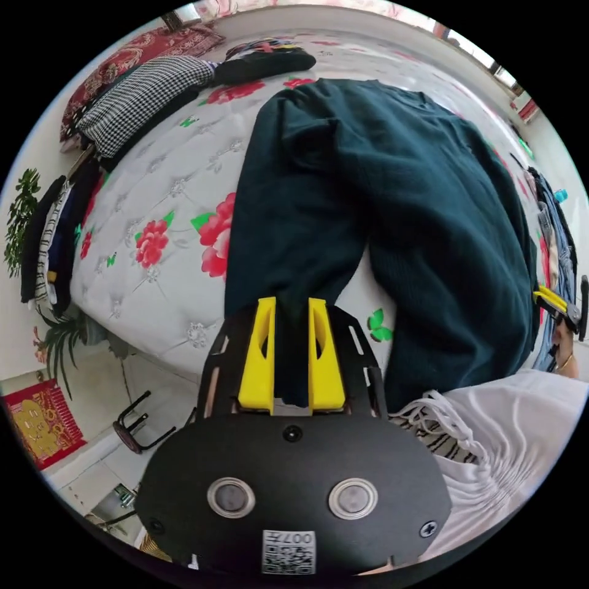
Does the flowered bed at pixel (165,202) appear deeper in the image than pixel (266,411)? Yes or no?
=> yes
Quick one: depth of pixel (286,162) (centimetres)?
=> 17.6
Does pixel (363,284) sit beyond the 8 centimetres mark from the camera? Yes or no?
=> yes
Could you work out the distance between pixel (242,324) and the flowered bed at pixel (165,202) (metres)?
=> 0.248
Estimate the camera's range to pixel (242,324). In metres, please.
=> 0.096
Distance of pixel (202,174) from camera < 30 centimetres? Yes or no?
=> yes
